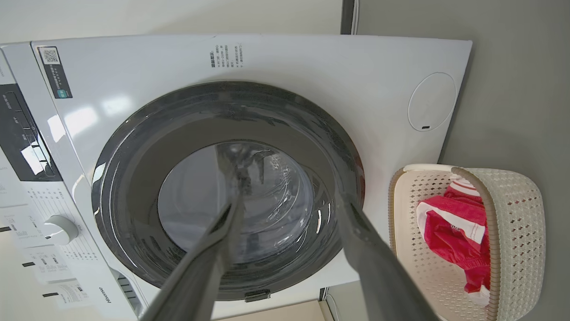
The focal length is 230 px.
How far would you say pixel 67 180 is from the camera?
370mm

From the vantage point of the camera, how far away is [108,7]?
27.93 inches

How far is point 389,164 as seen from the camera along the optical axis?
0.483 m

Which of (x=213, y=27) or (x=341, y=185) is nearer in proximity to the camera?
(x=341, y=185)

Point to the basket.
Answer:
(518, 218)

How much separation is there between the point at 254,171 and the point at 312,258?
24.4 cm

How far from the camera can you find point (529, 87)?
0.348 m

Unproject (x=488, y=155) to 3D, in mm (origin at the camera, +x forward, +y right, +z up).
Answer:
(423, 386, 10)

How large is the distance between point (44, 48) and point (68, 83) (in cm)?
4.9

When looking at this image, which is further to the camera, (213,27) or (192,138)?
(213,27)

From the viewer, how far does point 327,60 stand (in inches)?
14.61

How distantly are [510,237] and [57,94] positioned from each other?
651mm

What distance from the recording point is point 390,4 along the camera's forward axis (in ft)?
2.174

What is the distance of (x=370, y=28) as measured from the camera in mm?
773

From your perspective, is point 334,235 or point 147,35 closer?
point 147,35

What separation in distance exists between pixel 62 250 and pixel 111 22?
0.677 m

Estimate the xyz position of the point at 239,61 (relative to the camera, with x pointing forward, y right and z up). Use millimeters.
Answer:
(351, -67, 145)

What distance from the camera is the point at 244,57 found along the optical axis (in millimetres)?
350
